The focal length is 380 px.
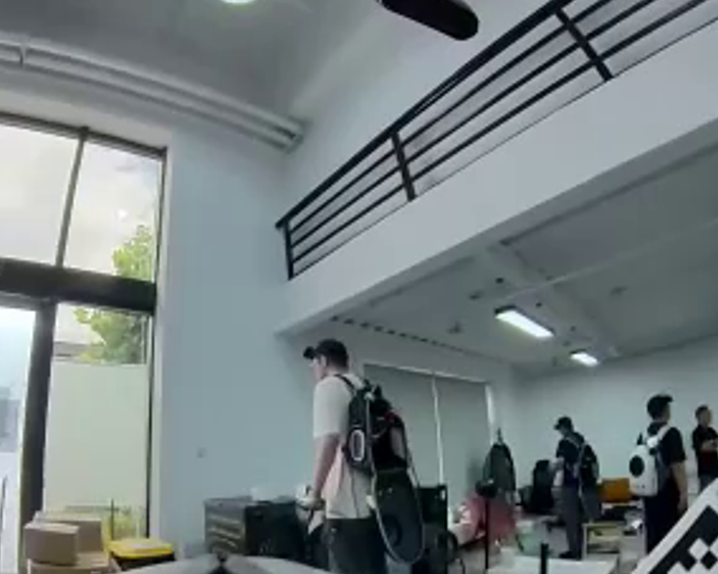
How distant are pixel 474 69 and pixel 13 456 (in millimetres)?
4449

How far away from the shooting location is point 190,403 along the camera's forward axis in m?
2.806

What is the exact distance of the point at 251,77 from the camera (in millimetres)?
4763

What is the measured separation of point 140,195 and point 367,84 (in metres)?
2.521

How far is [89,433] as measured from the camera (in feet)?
7.564

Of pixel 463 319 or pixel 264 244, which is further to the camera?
pixel 463 319

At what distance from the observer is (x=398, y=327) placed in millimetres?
4751

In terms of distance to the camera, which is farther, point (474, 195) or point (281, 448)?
point (281, 448)

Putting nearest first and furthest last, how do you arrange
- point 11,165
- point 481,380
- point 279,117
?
point 11,165 → point 279,117 → point 481,380

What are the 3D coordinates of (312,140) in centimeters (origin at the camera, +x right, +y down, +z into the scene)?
(-45.7, -166.5, 436.6)

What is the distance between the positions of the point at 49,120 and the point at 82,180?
84.1cm

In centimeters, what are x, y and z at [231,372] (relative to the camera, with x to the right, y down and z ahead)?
(-110.3, 75.1, 319.2)

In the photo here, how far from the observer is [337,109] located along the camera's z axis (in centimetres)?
410.3

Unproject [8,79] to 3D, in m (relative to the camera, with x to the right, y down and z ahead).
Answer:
(-3.122, -2.318, 2.598)

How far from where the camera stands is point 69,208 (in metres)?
2.881

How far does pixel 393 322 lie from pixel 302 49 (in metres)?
3.364

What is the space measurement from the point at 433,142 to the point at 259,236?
78.20 inches

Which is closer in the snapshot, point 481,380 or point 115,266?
point 115,266

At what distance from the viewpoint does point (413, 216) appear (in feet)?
9.180

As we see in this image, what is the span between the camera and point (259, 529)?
6.656 ft

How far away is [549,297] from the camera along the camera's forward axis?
406.3 centimetres

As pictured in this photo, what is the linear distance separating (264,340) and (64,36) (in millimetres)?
3948

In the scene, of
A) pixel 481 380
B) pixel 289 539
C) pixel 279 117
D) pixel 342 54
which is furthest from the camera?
pixel 481 380
